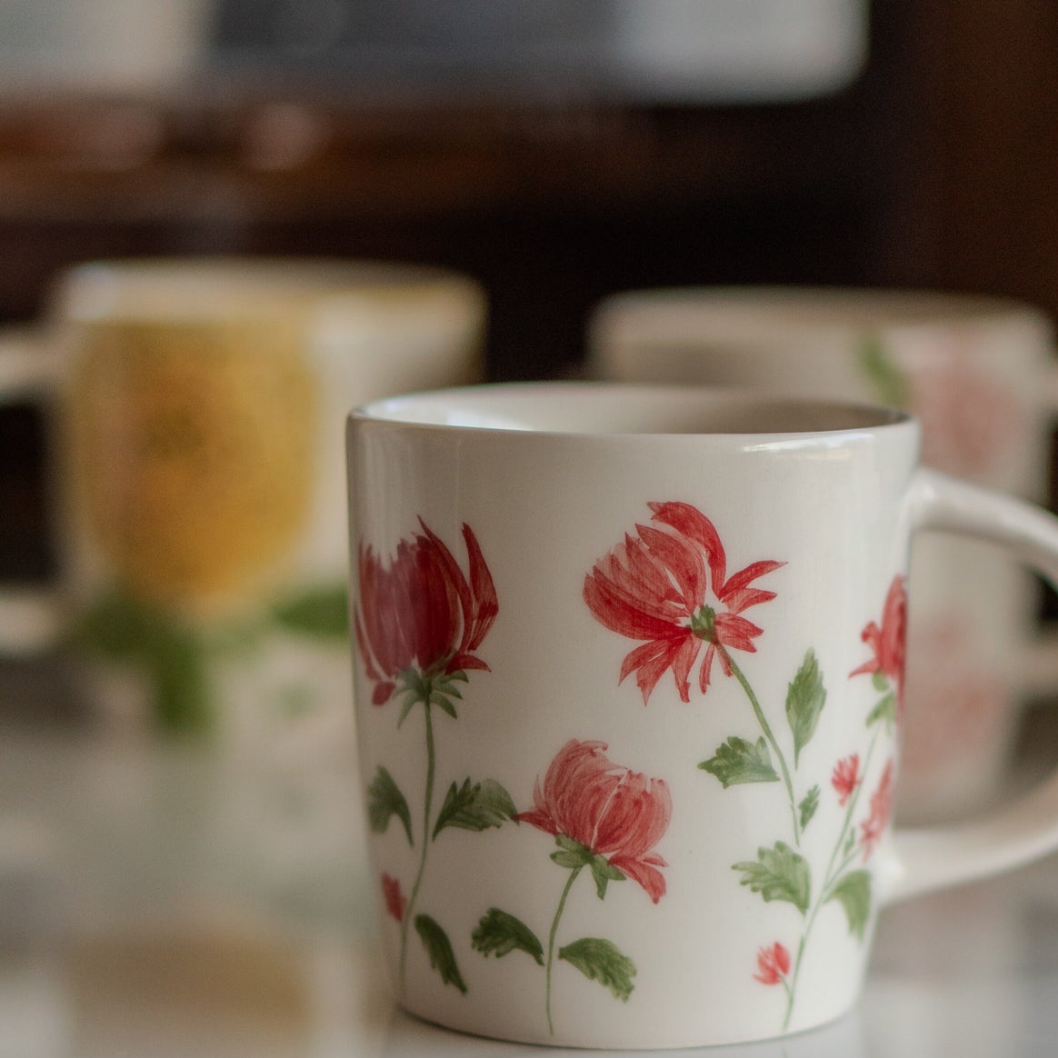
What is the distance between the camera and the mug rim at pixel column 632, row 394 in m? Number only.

0.468

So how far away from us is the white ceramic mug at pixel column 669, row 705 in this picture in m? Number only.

0.415

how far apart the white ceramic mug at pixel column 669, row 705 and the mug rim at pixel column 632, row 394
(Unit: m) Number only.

0.073

